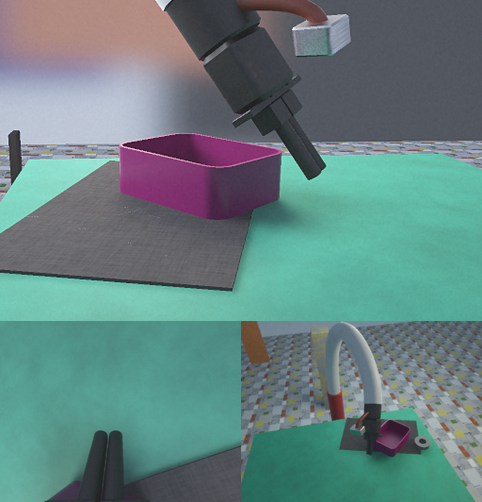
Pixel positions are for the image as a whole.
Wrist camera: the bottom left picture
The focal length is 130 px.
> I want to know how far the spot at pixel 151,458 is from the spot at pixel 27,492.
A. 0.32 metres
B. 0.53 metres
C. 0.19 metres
C
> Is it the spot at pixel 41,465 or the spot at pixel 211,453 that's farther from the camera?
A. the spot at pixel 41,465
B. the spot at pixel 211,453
A
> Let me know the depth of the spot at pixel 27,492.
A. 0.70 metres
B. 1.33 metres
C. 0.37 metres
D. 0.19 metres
D
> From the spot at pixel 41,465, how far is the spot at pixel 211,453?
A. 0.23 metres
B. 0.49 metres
A
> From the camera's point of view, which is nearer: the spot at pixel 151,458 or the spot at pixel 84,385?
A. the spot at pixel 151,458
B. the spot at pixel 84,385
A
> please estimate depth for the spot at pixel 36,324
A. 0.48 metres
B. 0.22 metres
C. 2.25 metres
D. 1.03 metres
B
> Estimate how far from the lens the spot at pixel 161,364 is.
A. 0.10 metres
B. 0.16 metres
B
